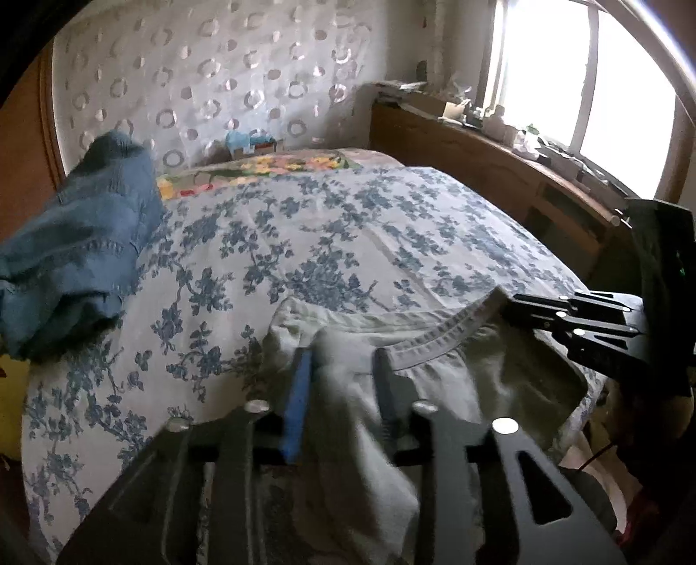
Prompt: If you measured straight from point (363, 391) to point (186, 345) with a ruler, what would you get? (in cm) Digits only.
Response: 13.2

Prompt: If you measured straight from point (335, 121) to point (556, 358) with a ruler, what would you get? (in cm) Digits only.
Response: 215.2

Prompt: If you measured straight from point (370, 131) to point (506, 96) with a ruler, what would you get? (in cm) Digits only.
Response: 117.2

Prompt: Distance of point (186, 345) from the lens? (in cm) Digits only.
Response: 17.4

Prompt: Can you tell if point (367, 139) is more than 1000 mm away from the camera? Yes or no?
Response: yes

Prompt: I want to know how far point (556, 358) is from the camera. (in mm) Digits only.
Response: 157

